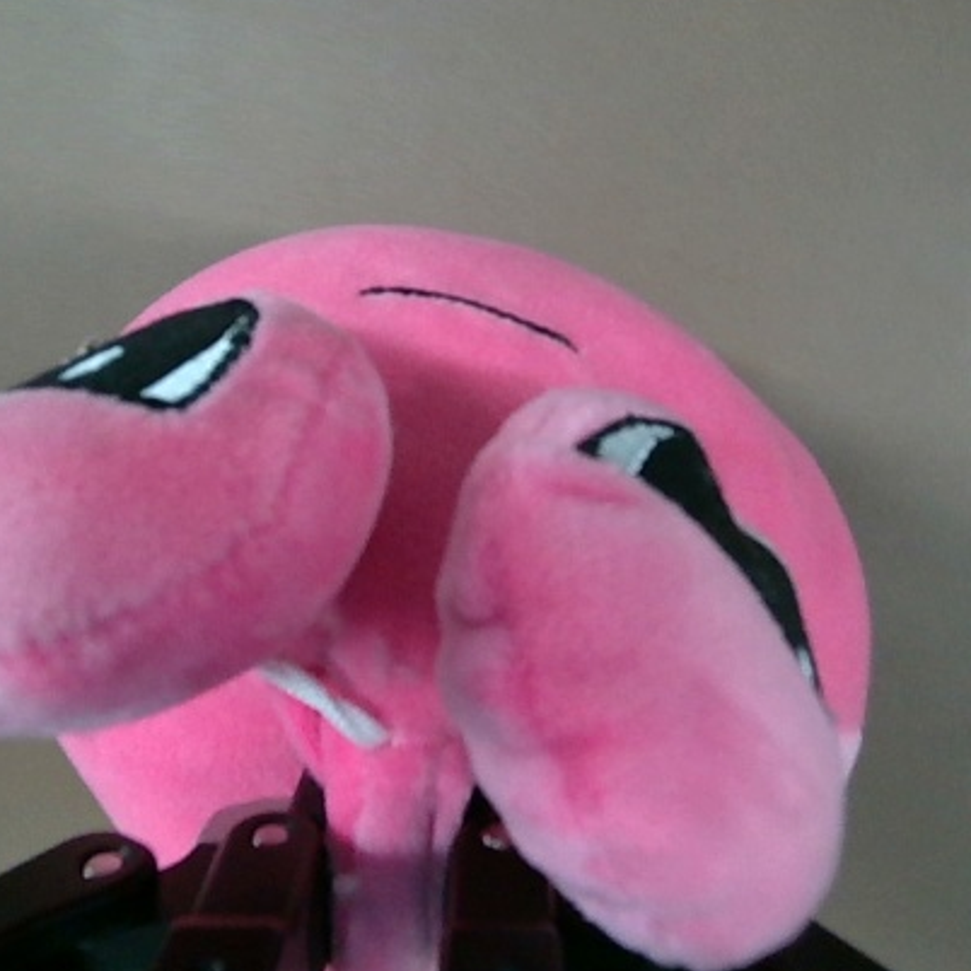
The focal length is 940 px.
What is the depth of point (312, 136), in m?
0.262
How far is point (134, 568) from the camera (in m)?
0.093
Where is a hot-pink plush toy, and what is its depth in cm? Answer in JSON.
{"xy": [404, 518], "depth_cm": 13.4}
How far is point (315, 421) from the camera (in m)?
0.110
